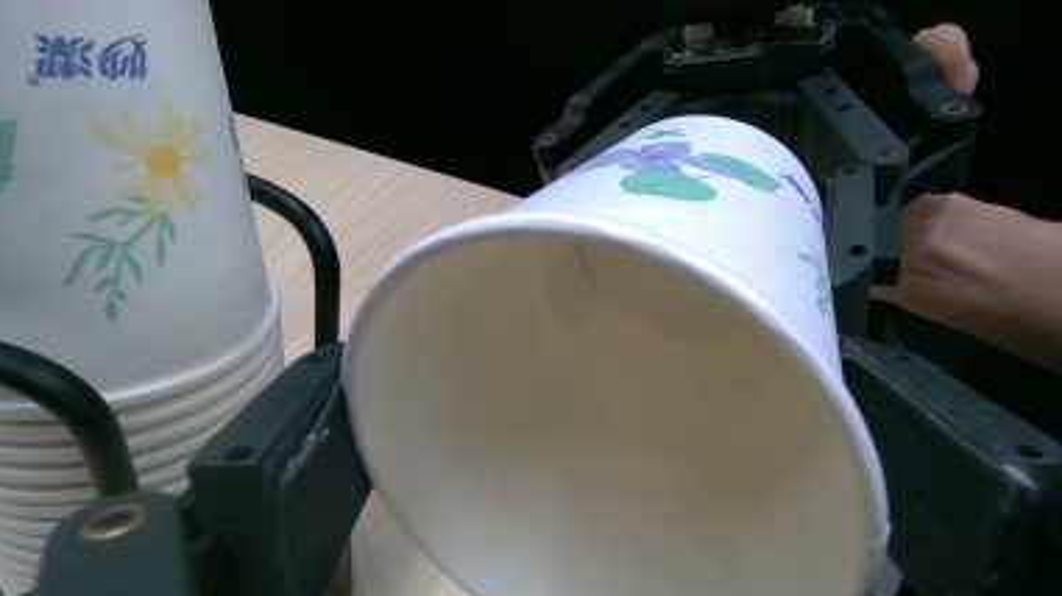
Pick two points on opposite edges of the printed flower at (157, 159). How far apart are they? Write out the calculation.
Actual span ≈ 1.5 cm
Endpoints: (115, 172), (203, 145)
Span in the image = √((203 - 115)² + (172 - 145)²) = 92 px
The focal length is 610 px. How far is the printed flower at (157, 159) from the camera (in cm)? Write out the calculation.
Distance from the camera = focal length · actual span / span in the image = 610 · 1.5 / 92 = 9.9 cm
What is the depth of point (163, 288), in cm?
11.0
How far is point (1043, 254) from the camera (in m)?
0.261
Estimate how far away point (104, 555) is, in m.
0.058
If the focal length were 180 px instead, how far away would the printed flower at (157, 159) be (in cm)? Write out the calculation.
Distance from the camera = focal length · actual span / span in the image = 180 · 1.5 / 92 = 2.9 cm
